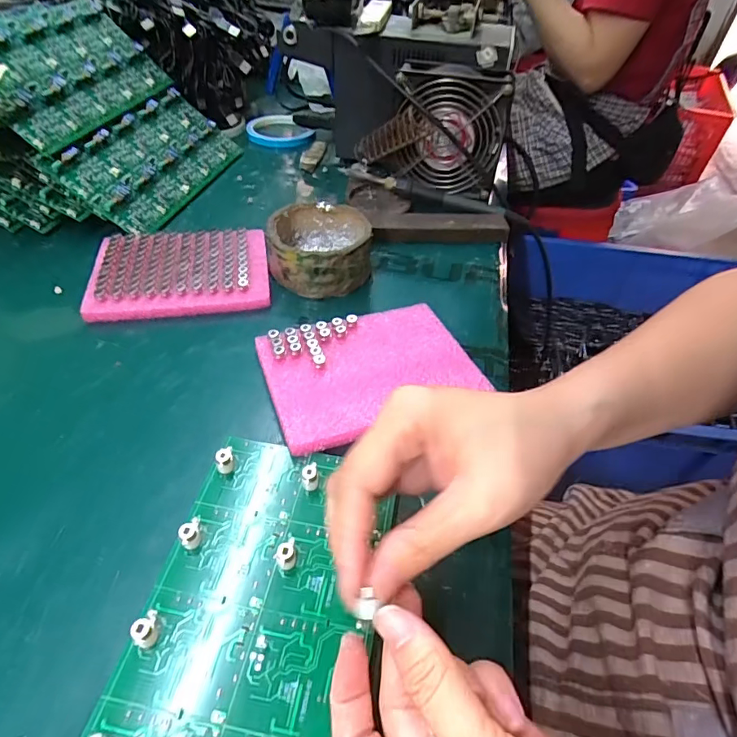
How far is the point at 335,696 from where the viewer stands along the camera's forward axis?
0.186 meters

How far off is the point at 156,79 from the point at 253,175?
0.465 ft

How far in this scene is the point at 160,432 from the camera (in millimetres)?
302

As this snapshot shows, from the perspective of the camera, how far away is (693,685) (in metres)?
0.233

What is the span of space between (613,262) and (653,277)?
0.110 meters

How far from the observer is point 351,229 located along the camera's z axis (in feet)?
1.463

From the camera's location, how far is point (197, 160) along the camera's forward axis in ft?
1.744

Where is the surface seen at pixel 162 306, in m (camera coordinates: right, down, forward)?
(-0.163, -0.049, 0.376)

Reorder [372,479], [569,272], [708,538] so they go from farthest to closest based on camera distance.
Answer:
[569,272] > [708,538] > [372,479]

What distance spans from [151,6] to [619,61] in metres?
0.777

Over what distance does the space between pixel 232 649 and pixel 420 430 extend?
13.2 cm

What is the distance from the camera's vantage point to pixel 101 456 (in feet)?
0.944

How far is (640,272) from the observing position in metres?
1.127

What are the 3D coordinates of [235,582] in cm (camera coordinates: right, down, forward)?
(-6.6, 10.6, 23.6)

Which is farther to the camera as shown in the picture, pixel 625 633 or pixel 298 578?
pixel 625 633

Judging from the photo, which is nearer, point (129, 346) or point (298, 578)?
point (298, 578)

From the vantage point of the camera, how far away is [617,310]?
3.845ft

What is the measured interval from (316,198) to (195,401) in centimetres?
31.3

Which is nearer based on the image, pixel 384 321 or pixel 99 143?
pixel 384 321

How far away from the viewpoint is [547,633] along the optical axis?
0.311 meters

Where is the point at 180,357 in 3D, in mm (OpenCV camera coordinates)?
(-139, -8, 353)

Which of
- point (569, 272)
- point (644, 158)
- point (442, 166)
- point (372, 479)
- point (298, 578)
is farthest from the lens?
point (569, 272)

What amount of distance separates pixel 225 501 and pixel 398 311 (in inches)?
7.93
